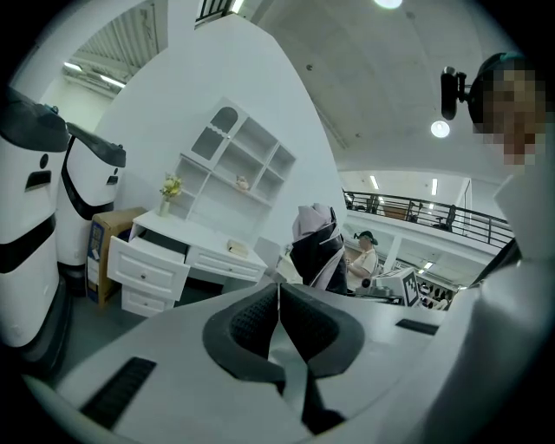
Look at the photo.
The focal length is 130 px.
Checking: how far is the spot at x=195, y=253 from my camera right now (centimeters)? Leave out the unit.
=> 79.1
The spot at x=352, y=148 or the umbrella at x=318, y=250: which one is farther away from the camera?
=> spot at x=352, y=148
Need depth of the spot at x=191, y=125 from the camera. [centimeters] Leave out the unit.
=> 105.1
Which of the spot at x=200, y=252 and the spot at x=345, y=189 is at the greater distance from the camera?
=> spot at x=345, y=189
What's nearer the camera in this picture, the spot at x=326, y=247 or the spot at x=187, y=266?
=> spot at x=326, y=247
